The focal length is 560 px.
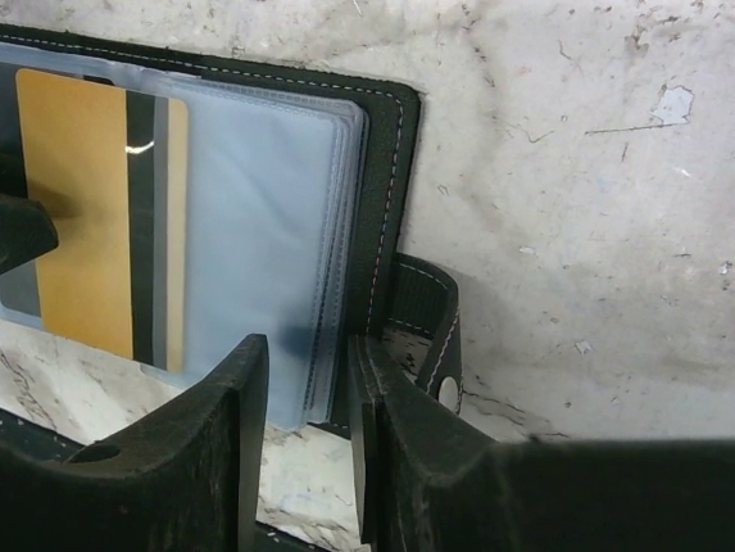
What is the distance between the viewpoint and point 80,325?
176 millimetres

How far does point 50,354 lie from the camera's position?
0.687 ft

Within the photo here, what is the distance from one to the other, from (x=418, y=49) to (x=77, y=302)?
5.06 inches

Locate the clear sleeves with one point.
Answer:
(262, 198)

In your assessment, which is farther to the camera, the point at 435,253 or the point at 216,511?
the point at 435,253

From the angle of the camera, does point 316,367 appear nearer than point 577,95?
No

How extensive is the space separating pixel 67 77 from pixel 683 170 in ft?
0.503

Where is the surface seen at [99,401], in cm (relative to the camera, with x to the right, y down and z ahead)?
(-10.4, 4.9, 21.0)

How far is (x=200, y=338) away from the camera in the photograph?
0.164m

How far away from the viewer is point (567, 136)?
126 millimetres

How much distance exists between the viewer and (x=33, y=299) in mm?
178

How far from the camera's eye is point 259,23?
0.138 metres

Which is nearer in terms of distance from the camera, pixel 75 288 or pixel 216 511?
pixel 216 511

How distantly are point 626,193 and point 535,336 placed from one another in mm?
41

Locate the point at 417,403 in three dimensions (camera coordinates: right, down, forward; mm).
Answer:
(8, 22, 95)

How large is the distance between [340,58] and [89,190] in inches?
3.20

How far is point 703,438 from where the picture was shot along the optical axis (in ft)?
0.460

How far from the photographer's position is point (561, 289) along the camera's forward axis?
0.454 feet
